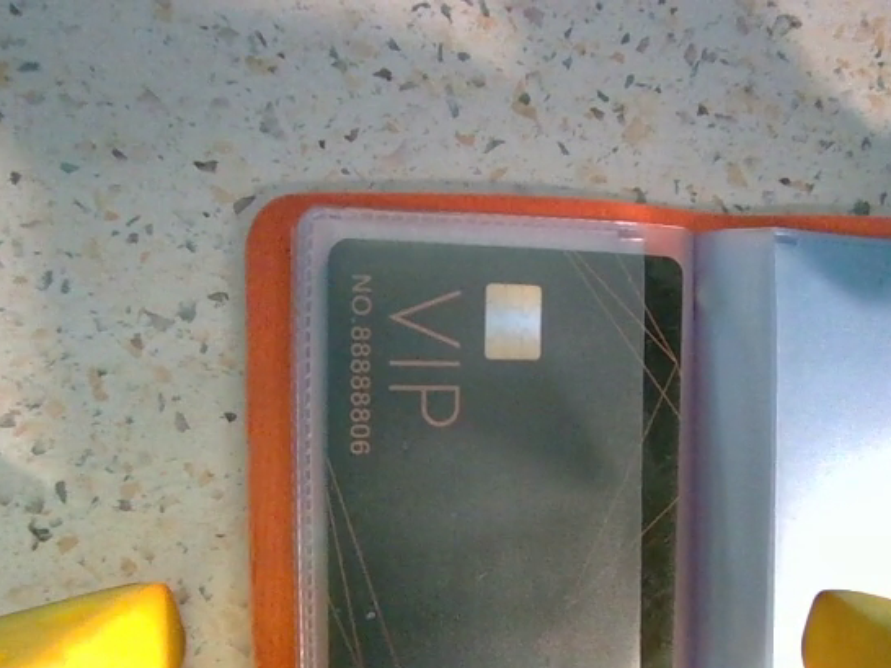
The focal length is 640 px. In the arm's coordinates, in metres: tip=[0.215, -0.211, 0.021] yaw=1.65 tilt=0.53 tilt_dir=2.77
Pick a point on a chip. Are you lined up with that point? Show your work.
Chip: pixel (513, 322)
Where the gripper would land: (486, 621)
Offset right in the picture ≈ 0.004 m
Offset up in the picture ≈ 0.045 m
Picture right, in the arm's axes = (cos(yaw), sin(yaw)) = (cos(1.65), sin(1.65)) = (-0.079, 0.997)
Picture up, in the arm's axes = (-sin(yaw), cos(yaw)) = (-0.997, -0.079)
Move = offset right * picture right + offset up * picture up = 0.004 * (-0.079, 0.997) + 0.045 * (-0.997, -0.079) = (-0.045, 0.000) m
Target = tip + move = (0.215, -0.211) + (-0.045, 0.000) = (0.170, -0.211) m
Distance to move = sqrt((-0.045)^2 + 0.000^2) = 0.045 m
Lined up (within 0.02 m)? 0.045 >= 0.02, so no
